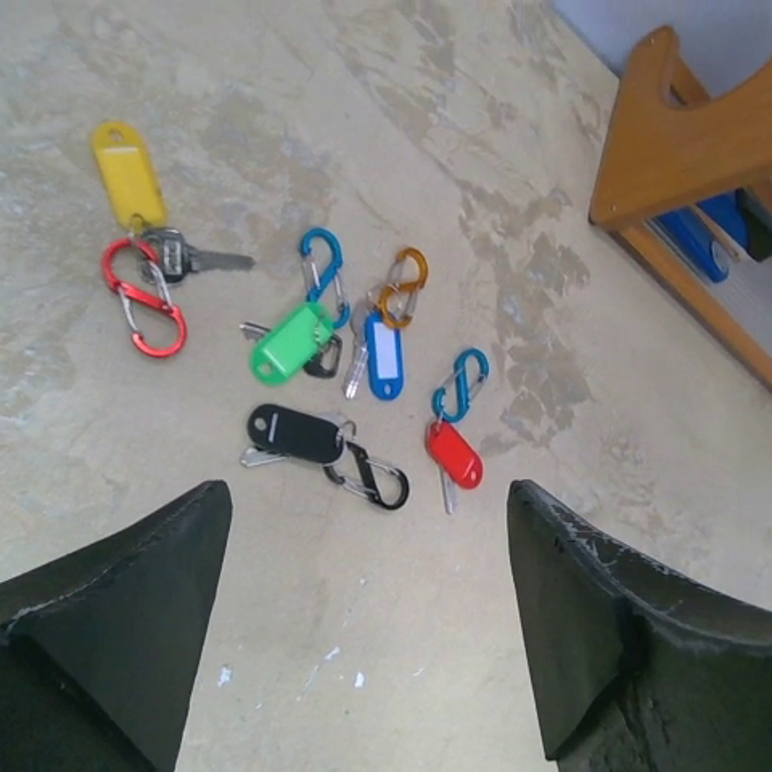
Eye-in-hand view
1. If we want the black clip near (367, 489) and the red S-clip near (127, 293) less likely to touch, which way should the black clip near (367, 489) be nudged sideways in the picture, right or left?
right
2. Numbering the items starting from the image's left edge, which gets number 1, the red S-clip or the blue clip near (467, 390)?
the red S-clip
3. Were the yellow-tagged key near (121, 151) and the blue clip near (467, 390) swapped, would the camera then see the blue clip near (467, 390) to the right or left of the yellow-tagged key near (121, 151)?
left
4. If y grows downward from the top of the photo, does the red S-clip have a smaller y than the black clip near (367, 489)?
yes
